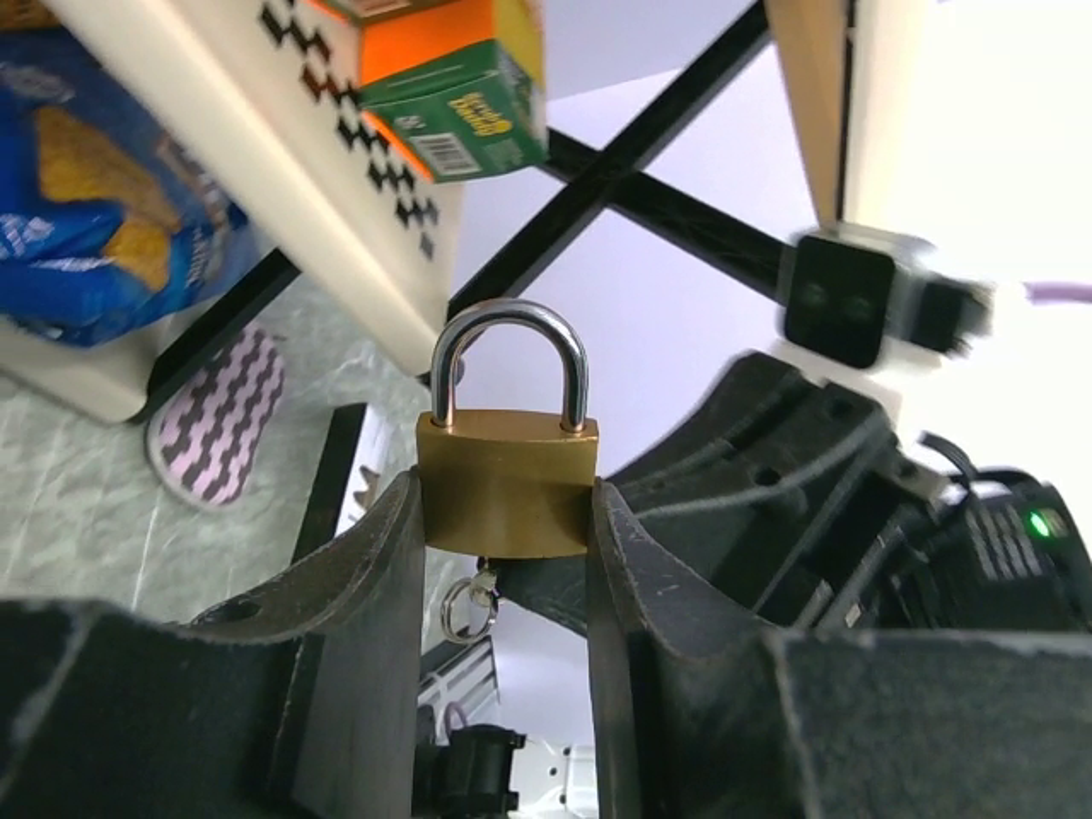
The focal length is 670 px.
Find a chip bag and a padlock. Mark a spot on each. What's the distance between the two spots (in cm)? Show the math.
Chip bag: at (120, 231), depth ≈ 29.0 cm
Padlock: at (505, 473), depth ≈ 13.4 cm
Gap in the image plane ≈ 20.1 cm
Depth gap = 29.0 − 13.4 = 15.6 cm
Total distance = √(gap in the image plane² + depth gap²) = √(20.1² + 15.6²) = 25.4 cm
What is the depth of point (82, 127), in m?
0.306
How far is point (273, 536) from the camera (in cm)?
53.5
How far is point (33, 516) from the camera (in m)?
0.358
